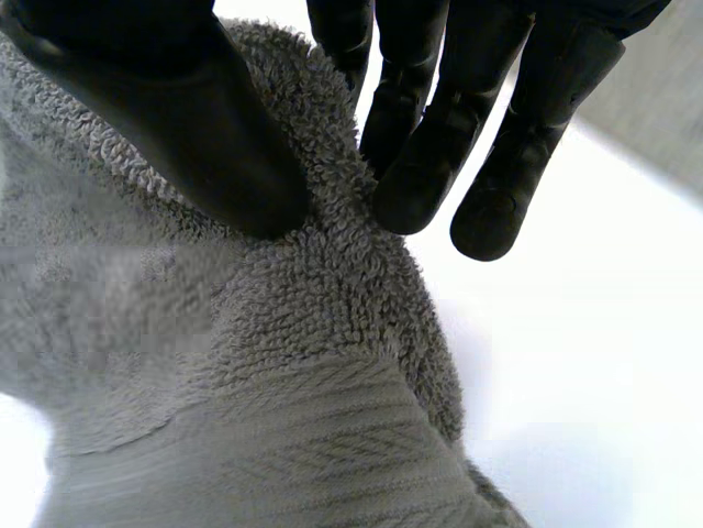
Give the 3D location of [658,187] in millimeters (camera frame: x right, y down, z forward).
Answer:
(373, -87, 514)

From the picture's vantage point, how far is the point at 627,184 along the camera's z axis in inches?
19.58

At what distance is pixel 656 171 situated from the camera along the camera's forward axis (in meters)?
0.546

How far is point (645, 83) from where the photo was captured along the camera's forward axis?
52.7cm

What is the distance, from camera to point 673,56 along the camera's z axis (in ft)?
1.637

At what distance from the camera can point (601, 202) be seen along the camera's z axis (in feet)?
1.487

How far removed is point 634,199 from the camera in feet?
1.563

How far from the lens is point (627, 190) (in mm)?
486

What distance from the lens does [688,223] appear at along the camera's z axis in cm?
47.4

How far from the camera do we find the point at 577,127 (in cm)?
57.3
